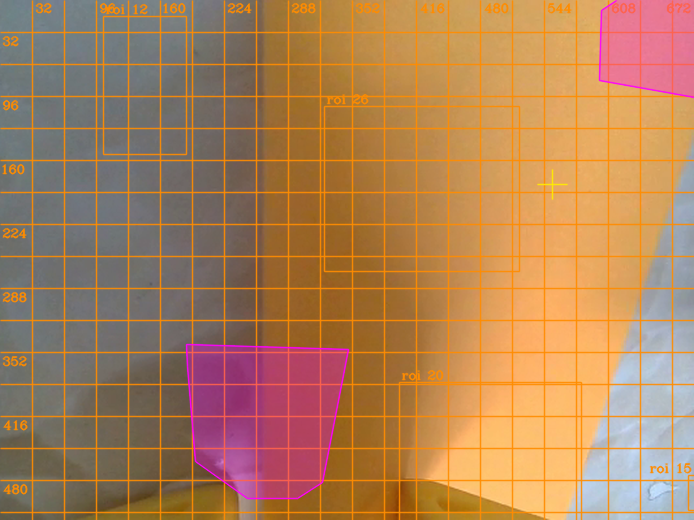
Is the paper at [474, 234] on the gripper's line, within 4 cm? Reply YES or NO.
NO
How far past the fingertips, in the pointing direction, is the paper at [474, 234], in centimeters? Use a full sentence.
Projected onto the approach axis, the distance from the fingertips to the paper at [474, 234] comes to 1.5 cm.
